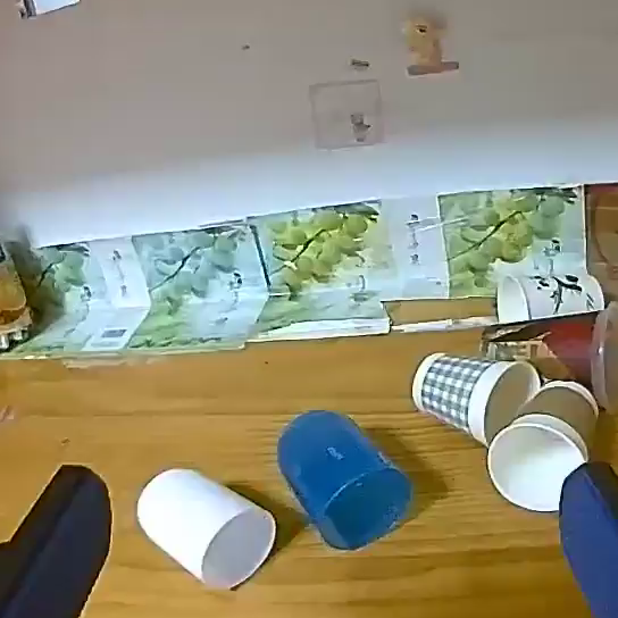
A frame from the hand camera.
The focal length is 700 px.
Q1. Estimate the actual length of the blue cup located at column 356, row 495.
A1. 0.10 m

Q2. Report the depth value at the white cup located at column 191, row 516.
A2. 0.45 m

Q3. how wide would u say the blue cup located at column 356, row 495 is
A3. 0.06 m

